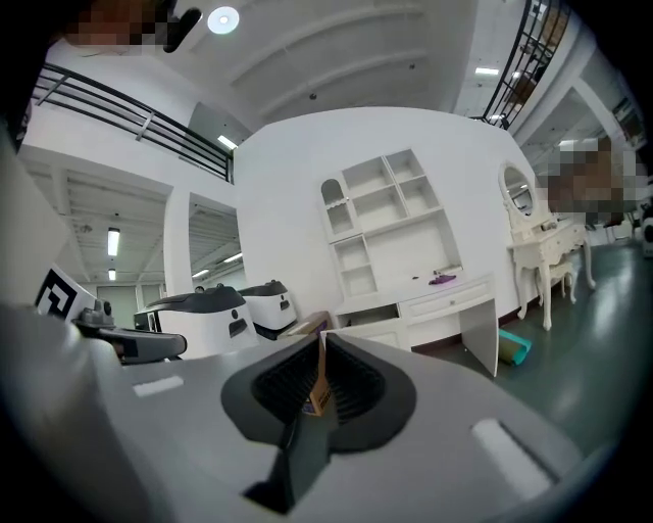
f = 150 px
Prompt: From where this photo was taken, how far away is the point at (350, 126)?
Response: About 153 cm.

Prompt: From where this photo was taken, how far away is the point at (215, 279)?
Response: About 493 cm.

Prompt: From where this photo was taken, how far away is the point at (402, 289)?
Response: About 104 cm.

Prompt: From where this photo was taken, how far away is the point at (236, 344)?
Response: About 67 cm.

